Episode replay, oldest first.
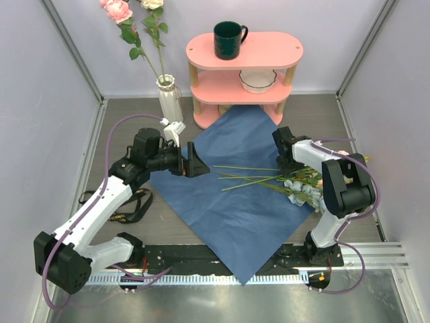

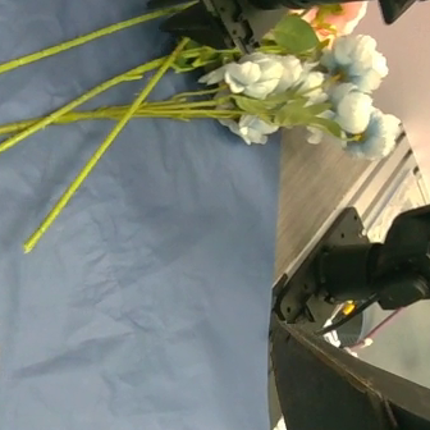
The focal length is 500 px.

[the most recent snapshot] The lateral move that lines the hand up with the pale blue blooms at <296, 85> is 0.151m to the right.
